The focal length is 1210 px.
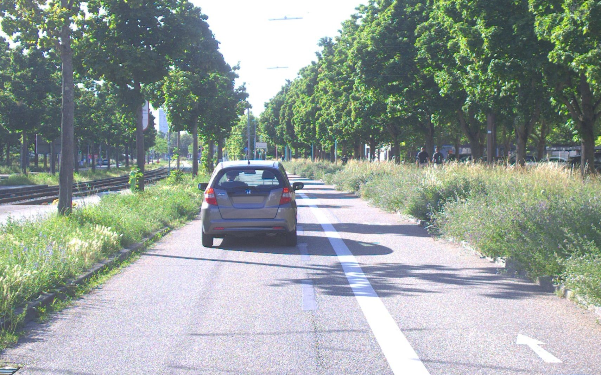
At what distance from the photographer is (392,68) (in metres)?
64.7

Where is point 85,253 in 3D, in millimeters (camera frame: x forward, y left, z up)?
(16487, 2940, -898)

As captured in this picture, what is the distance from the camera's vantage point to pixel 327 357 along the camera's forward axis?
9.56 meters

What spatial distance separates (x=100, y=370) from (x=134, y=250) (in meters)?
10.2

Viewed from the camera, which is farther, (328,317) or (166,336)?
(328,317)

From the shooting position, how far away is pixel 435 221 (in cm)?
2337

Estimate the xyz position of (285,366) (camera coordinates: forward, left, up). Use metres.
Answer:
(9.16, 0.12, -1.35)

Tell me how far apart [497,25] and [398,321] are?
98.2 ft

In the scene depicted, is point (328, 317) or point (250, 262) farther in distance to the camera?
point (250, 262)

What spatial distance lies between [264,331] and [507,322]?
89.7 inches

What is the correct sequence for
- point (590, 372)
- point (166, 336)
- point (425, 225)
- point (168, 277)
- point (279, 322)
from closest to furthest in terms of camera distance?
1. point (590, 372)
2. point (166, 336)
3. point (279, 322)
4. point (168, 277)
5. point (425, 225)

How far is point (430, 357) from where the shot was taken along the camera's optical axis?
9423mm

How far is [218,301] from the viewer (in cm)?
1320

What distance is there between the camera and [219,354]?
9.69 m

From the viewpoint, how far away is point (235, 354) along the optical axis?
31.5 feet

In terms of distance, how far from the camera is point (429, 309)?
1224 centimetres

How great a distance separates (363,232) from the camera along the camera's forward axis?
24.6 m

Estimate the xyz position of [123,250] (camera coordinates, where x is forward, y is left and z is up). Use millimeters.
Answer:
(18619, 2728, -959)

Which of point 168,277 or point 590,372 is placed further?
point 168,277

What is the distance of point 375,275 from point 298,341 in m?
5.68

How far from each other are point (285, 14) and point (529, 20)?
1800 centimetres

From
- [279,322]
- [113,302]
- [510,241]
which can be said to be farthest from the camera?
[510,241]

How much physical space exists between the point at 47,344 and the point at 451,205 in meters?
15.0
